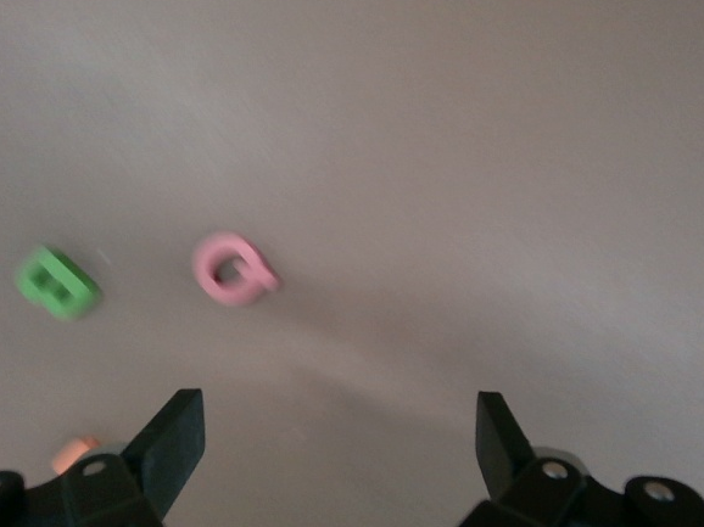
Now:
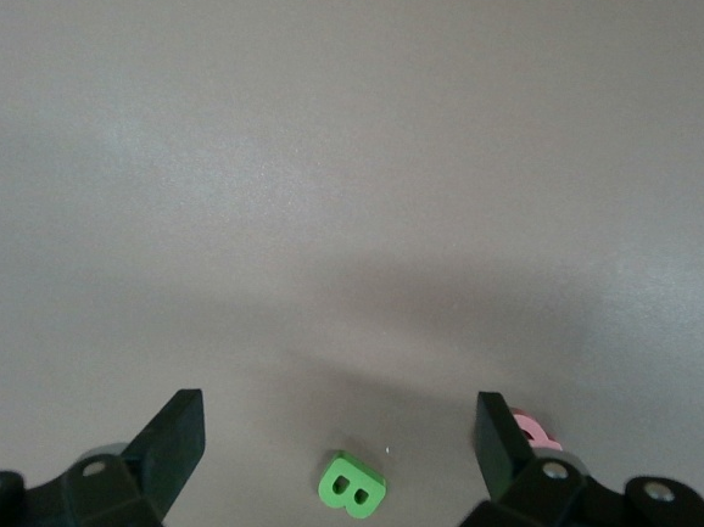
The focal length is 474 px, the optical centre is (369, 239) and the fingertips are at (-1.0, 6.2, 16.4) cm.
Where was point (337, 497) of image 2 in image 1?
[37, 291]
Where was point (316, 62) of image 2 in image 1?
out of view
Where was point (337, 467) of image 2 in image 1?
[40, 258]
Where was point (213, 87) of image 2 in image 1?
out of view
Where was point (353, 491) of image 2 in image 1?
[56, 287]
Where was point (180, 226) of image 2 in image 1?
out of view
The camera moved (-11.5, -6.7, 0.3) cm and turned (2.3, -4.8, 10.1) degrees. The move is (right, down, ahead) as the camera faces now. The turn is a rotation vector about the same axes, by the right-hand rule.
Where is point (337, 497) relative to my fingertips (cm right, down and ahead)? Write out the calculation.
Same point in image 1: (37, 291)
Lens distortion: small
Without the rotation = (37, 291) rotated by (-2.3, 4.8, -10.1) degrees = (106, 359)
Disparity in x = 106 - 337 = -231 px
Pixels from centre = 106 - 369 = -263 px
Depth = (focal length * move right - pixels from centre * move ahead) / disparity = (474 * (-11.5) - (-263) * 0.3) / (-231) = (-5451 - (-78.9)) / (-231) = -5372.1 / (-231) = 23.3 cm
Right of the camera: about -1.6 cm
Down from the camera: about 12.9 cm
Offset = (right, down, depth) - fingertips = (-1.6, 12.9, 23.3) - (-1.0, 6.2, 16.4) = (-0.6, 6.7, 6.9) cm
Would closing now pinch that exact spot? no
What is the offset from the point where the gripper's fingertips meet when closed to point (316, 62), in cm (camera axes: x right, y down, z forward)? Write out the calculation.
Same point in image 1: out of view, so can't triangulate
Depth by eye: about 24.5 cm
Right of the camera = (x - centre x) * depth / focal length = (316 - 369) * 24.5 / 474 = -2.7 cm
Down from the camera = (y - centre y) * depth / focal length = (62 - 239) * 24.5 / 474 = -9.1 cm
Offset = (right, down, depth) - fingertips = (-2.7, -9.1, 24.5) - (-1.0, 6.2, 16.4) = (-1.7, -15.3, 8.1) cm
Would closing now pinch that exact spot? no
